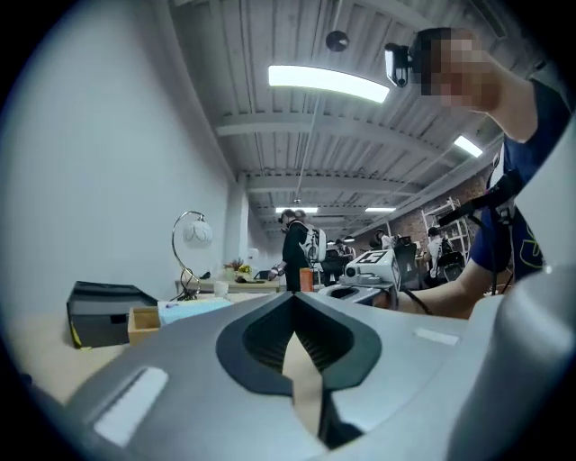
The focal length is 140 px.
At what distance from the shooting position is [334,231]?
14.950 feet

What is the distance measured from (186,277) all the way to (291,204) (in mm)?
3438

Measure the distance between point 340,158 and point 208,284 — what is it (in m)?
2.99

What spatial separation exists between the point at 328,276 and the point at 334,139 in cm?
264.7

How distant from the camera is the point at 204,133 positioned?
1.46m

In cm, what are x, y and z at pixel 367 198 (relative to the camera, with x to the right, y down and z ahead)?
(244.7, -95.9, 384.3)

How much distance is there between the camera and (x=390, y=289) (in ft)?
0.53

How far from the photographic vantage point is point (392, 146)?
2.02 meters

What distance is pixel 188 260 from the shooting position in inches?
49.45

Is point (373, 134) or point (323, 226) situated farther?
point (323, 226)

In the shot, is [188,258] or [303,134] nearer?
[188,258]

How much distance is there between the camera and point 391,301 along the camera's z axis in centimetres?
15.6

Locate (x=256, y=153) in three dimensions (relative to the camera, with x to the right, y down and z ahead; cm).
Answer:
(-60.2, -142.4, 232.5)

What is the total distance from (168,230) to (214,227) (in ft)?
3.00

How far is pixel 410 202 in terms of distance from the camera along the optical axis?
134.75 inches

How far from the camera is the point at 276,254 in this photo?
4.35 meters

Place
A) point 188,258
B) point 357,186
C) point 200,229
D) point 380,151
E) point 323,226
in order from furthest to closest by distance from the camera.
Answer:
point 323,226, point 357,186, point 380,151, point 188,258, point 200,229
